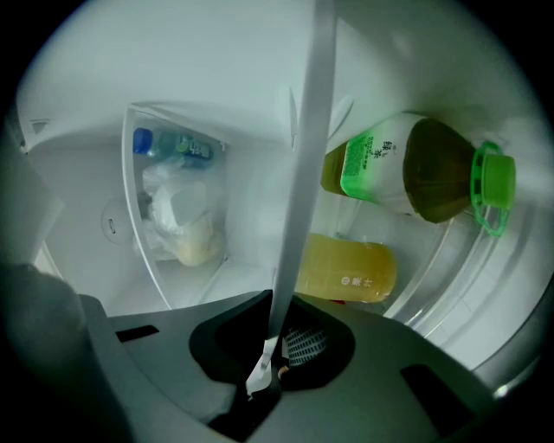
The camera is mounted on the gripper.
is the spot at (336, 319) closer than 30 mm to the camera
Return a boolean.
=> false
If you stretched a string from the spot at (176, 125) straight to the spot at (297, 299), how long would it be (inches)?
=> 12.2 in
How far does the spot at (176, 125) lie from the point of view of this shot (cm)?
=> 16.7 cm
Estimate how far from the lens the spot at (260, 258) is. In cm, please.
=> 42.3 cm
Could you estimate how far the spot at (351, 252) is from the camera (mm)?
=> 133 mm
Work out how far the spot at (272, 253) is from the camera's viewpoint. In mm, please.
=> 406 mm
